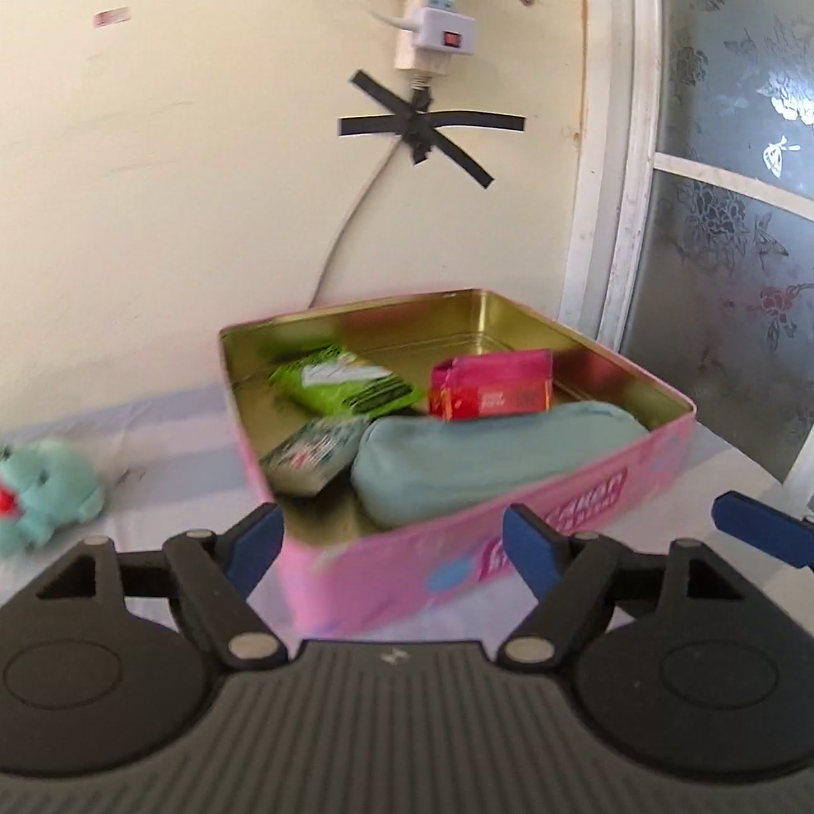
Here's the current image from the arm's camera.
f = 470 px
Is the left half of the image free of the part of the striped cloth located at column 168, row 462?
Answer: no
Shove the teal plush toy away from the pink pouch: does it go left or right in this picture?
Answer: left
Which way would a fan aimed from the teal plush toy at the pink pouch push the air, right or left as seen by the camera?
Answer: right
